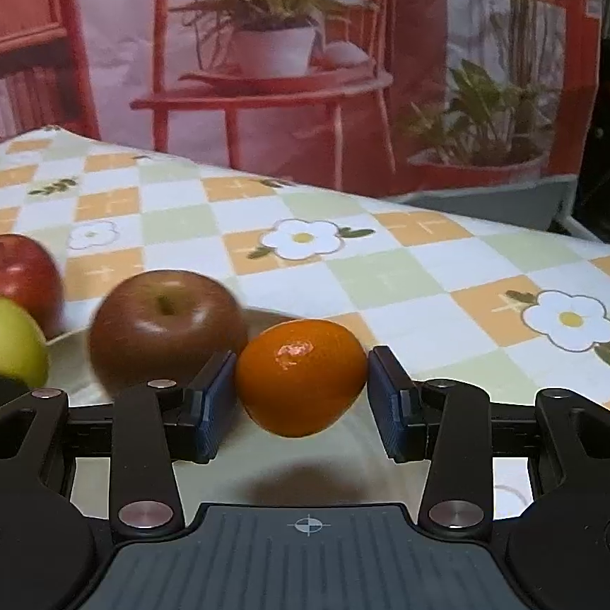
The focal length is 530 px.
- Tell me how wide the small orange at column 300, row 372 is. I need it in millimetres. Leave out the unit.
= 35
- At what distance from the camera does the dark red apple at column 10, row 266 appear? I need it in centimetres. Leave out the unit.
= 23.2
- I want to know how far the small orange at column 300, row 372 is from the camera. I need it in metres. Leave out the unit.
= 0.133
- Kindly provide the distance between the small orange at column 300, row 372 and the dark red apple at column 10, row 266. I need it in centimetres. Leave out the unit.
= 17.6
